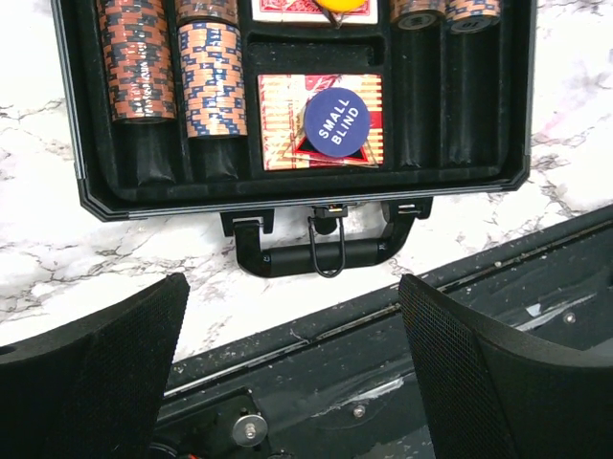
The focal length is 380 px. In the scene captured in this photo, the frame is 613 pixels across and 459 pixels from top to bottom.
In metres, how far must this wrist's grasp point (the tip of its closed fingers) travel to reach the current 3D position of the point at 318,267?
0.14

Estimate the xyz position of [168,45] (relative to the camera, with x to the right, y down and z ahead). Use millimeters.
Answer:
(-90, -120, 236)

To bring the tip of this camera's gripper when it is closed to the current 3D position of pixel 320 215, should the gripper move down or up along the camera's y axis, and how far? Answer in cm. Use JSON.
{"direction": "up", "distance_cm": 3.2}

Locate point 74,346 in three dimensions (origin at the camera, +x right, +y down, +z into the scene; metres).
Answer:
(-0.050, 0.024, 0.079)

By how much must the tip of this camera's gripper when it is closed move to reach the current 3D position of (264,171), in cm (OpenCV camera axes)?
(-2.5, -6.3, 11.9)

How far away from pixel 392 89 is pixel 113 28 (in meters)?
0.19

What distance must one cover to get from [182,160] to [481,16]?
0.784 feet

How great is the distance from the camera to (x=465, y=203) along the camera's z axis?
0.34 metres

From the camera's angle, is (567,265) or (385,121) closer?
(385,121)

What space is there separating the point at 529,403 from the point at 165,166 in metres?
0.26

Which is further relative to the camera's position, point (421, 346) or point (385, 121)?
point (385, 121)

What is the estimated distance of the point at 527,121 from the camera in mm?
286

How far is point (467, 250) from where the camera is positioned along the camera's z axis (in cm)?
35.0

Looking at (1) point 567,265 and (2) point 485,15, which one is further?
(1) point 567,265

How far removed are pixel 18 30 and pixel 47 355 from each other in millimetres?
273

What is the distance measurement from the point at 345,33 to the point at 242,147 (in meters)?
0.11

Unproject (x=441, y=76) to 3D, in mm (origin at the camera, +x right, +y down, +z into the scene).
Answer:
(101, -121, 287)

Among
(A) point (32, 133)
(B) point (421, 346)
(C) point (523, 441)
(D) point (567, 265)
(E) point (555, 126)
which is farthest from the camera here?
(D) point (567, 265)

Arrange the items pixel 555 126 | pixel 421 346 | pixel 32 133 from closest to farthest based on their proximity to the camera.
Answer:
pixel 421 346
pixel 32 133
pixel 555 126

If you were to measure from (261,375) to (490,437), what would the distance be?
0.27 m

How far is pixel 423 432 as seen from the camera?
369 millimetres

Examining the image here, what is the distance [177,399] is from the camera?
12.16 inches

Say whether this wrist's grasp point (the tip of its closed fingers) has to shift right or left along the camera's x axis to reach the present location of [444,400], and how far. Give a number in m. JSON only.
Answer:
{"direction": "right", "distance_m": 0.043}

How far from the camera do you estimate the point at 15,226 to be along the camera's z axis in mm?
262

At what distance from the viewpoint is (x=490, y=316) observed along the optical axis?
0.37m

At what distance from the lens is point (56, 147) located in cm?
26.0

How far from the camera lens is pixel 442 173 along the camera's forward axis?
28.3 cm
